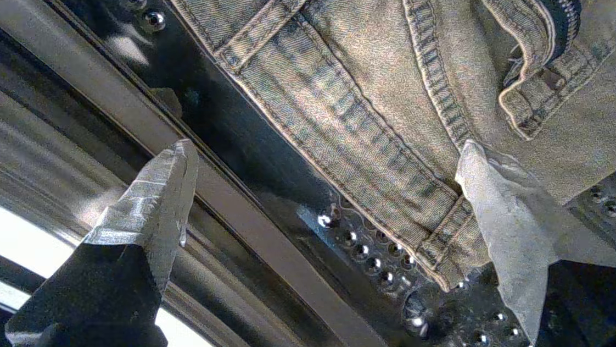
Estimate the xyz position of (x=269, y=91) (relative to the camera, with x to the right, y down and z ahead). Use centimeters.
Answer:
(-2.6, -5.5, 23.2)

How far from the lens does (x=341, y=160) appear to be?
248 millimetres

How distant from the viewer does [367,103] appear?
0.777 ft

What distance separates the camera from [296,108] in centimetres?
23.8

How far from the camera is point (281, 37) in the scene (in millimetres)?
223

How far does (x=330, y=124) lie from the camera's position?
0.24m

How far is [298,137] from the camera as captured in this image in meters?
0.24

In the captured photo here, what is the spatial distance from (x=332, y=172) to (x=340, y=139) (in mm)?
24

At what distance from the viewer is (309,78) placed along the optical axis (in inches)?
9.16

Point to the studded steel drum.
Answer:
[365, 253]

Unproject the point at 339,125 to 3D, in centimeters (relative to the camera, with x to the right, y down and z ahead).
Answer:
(2.1, -3.3, 24.2)

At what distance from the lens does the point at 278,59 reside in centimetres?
22.7
